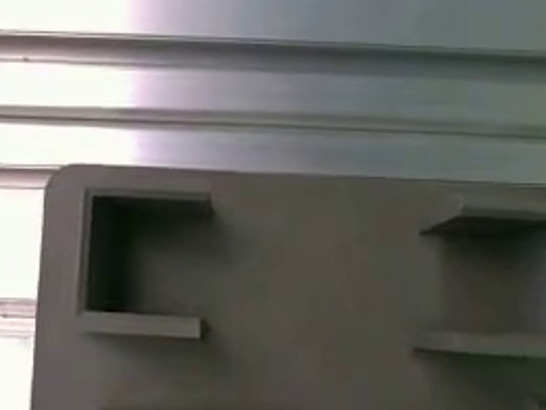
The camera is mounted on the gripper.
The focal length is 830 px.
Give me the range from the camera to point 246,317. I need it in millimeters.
237mm.

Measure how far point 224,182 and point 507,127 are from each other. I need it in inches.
3.4in.

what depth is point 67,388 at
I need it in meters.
0.230m.

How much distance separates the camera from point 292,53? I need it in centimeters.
25.6cm.

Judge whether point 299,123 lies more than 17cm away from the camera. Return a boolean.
True

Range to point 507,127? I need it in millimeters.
258mm.

